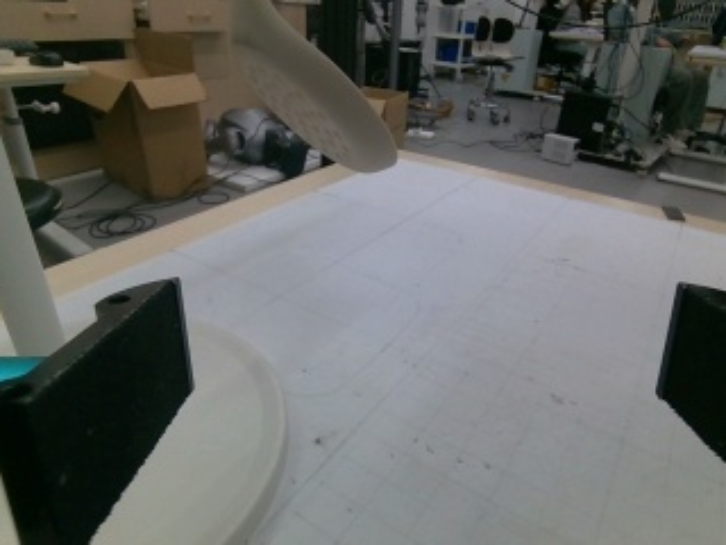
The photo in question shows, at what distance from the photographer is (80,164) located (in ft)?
7.926

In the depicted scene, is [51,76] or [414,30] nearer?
[51,76]

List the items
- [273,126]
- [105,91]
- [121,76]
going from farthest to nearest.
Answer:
[273,126], [121,76], [105,91]

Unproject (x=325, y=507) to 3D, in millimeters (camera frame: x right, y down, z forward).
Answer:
(-17, 109, 229)

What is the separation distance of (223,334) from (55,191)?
3.239 feet

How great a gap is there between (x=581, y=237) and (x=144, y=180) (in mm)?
2092

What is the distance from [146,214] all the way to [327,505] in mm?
2082

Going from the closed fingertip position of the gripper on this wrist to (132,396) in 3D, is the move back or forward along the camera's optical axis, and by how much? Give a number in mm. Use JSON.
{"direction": "back", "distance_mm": 36}

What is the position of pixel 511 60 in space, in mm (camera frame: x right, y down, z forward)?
(1248, -1779, 4086)

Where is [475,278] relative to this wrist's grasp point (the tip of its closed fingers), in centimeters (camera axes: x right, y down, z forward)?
(8.5, -0.3, 31.1)

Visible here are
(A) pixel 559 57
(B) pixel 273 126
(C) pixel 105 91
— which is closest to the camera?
(C) pixel 105 91

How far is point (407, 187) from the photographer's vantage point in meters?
0.623

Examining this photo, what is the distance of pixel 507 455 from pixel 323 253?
254mm

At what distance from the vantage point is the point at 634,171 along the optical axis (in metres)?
3.106

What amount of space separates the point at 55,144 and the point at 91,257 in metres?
2.295

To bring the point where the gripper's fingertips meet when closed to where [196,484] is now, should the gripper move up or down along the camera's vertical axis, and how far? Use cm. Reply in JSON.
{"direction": "down", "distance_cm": 8.9}

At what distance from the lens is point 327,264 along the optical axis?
43.5 centimetres

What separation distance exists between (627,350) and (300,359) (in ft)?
0.749

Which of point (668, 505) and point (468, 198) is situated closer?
point (668, 505)

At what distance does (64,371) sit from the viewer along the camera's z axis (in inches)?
2.46

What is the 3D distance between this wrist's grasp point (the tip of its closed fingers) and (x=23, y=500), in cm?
7.8

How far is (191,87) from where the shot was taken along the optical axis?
2.116m

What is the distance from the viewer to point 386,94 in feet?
9.393

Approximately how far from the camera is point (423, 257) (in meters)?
0.454

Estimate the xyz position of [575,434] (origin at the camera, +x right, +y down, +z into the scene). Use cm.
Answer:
(11.9, 9.1, 27.2)

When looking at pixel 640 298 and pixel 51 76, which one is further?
pixel 51 76

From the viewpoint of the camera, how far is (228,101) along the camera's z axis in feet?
9.549
